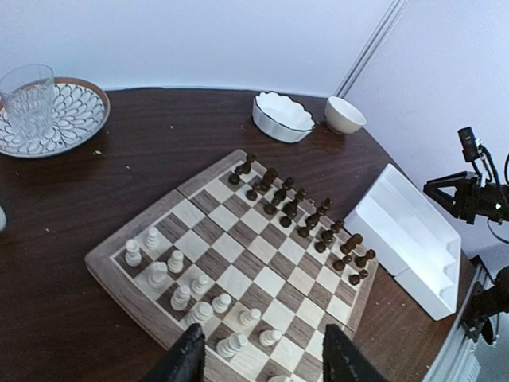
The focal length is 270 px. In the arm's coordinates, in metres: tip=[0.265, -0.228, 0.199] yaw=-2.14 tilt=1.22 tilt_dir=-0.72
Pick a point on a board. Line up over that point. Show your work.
Board: pixel (255, 260)
Spot straight below the gripper: (192, 375)
Offset right in the picture ~ 0.053 m
Offset up in the picture ~ 0.135 m
Picture right, in the arm's axes = (cos(yaw), sin(yaw)) = (cos(-2.14), sin(-2.14)) = (-0.539, -0.842)
Picture up, in the arm's axes = (-sin(yaw), cos(yaw)) = (0.842, -0.539)
Move = offset right * picture right + offset up * picture up = 0.053 * (-0.539, -0.842) + 0.135 * (0.842, -0.539) = (0.085, -0.117) m
New position = tip + move = (0.265, -0.228) + (0.085, -0.117) = (0.350, -0.345) m
Distance to move = sqrt(0.085**2 + (-0.117)**2) = 0.145 m
Lined up already (within 0.02 m)? 0.145 >= 0.02, so no
